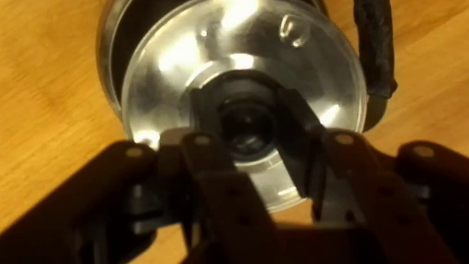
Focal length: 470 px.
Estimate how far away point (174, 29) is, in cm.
17.7
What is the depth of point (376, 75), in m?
0.212
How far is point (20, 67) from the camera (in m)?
0.279
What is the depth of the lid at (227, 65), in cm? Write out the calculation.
Real size: about 9.0 cm
Endpoints: (126, 74), (357, 54)
Size in the image = sqrt((357 - 126)^2 + (74 - 54)^2) = 232 px
Depth = focal length * real size / size in the image = 470 * 9.0 / 232 = 18.2 cm
